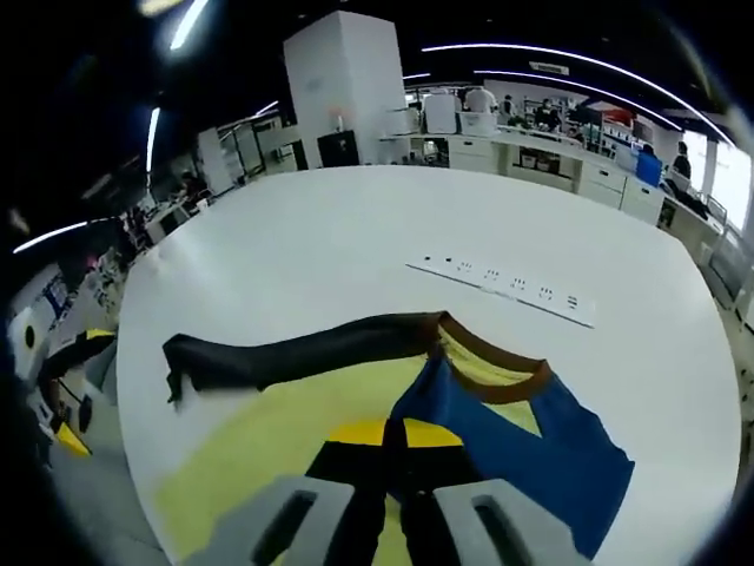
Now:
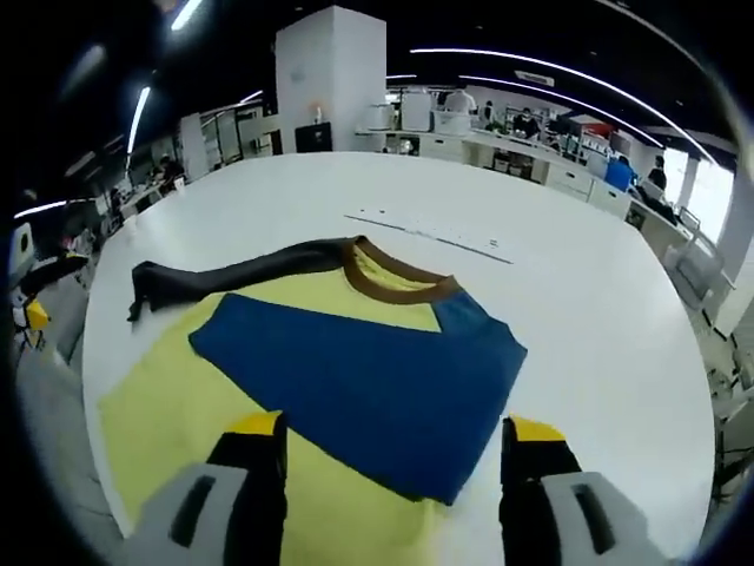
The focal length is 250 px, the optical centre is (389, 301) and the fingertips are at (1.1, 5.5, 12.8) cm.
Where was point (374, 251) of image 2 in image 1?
[459, 332]
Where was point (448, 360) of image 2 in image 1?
[555, 469]
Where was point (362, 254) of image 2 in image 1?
[447, 335]
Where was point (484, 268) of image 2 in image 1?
[566, 336]
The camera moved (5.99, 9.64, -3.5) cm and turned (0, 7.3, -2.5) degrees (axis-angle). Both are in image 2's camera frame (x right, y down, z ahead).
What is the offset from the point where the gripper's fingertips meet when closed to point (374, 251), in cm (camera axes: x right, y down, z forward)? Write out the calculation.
In image 1: (459, 332)
Lens distortion: small
Corrected for the turn = (459, 332) rotated by (0, -7.3, 2.5) degrees = (424, 333)
Parallax in y = 333 - 251 = 82 px
Pixels from centre = 333 - 301 = 32 px
Depth = (focal length × move down - pixels from centre × move ahead) / parallax = (250 × 9.64 - 32 × (-3.5)) / 82 = (2410 - (-112)) / 82 = 2522 / 82 = 30.8 cm
Right of the camera ≈ -2.0 cm
Down from the camera ≈ -6.2 cm
From the fingertips = (right, down, depth) - fingertips = (-2.0, -6.2, 30.8) - (1.1, 5.5, 12.8) = (-3.1, -11.7, 18.0) cm
If I closed now, would that point be between the fingertips? no
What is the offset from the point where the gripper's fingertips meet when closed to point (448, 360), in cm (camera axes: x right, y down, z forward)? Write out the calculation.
In image 1: (555, 469)
Lens distortion: too large to triangulate
Estimated depth ≈ 20.0 cm
Right of the camera ≈ 4.9 cm
Down from the camera ≈ 4.9 cm
From the fingertips = (right, down, depth) - fingertips = (4.9, 4.9, 20.0) - (1.1, 5.5, 12.8) = (3.8, -0.6, 7.2) cm
If I closed now, would that point be between the fingertips? no
